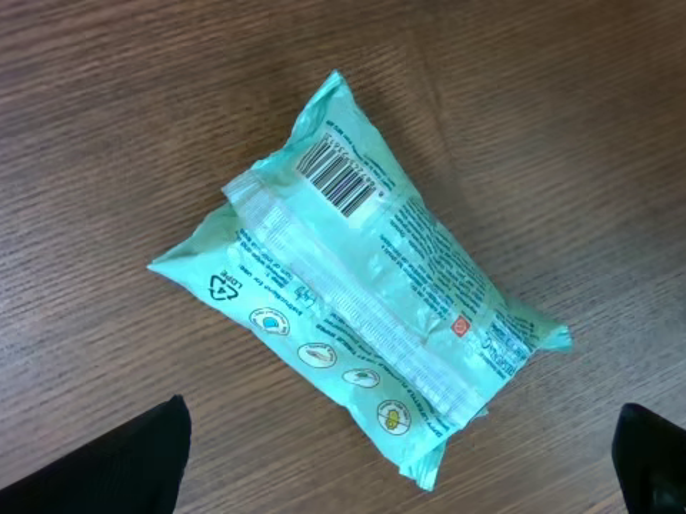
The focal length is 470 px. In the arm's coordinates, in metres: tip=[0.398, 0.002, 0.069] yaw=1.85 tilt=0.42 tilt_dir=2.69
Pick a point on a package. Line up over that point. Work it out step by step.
Package: at (325, 259)
Where the gripper would land: (351, 344)
Error right in the image ≈ -0.009 m
Error up in the image ≈ 0.030 m
Image right, in the arm's axes = (cos(yaw), sin(yaw)) = (cos(1.85), sin(1.85)) = (-0.276, 0.961)
Image up, in the arm's axes = (-sin(yaw), cos(yaw)) = (-0.961, -0.276)
Move = error right · image right + error up · image up = -0.009 · (-0.276, 0.961) + 0.030 · (-0.961, -0.276) = (-0.026, -0.017) m
Goal = tip + move = (0.398, 0.002) + (-0.026, -0.017) = (0.372, -0.015) m
Length of the move = √((-0.026)² + (-0.017)²) = 0.031 m
Already lined up (within 0.02 m)? 0.031 ≥ 0.02, so no
